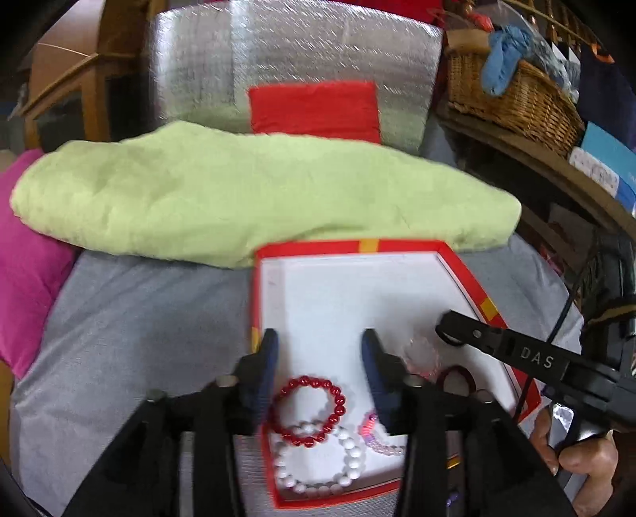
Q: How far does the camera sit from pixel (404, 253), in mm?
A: 330 mm
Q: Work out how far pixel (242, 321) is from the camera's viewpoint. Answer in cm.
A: 24.4 cm
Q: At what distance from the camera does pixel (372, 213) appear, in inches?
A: 12.7 in
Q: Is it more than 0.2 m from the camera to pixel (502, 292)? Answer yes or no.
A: Yes
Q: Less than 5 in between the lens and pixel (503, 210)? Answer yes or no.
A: No
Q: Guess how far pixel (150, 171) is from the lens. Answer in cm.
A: 25.7 cm
